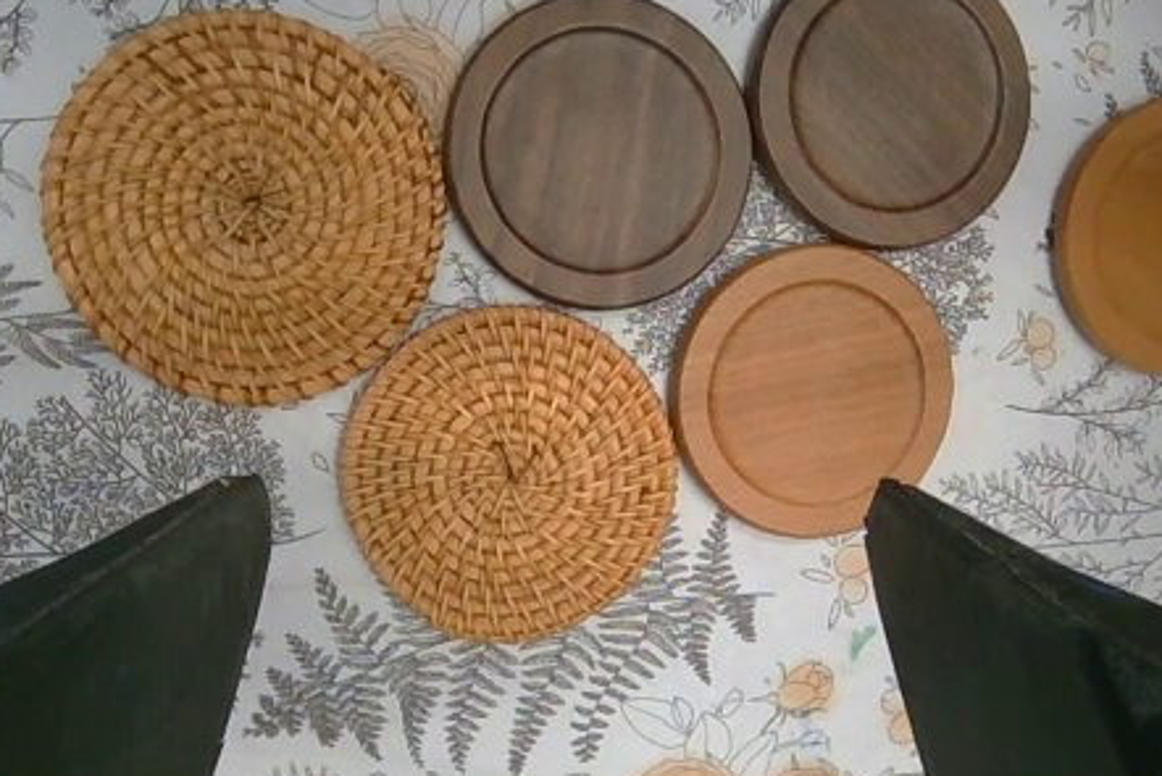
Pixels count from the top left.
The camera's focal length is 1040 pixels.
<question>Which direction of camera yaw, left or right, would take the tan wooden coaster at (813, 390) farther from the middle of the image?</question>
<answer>left</answer>
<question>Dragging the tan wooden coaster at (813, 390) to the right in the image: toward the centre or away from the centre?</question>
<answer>away from the centre</answer>
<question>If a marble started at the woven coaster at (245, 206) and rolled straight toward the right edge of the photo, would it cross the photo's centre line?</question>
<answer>yes</answer>
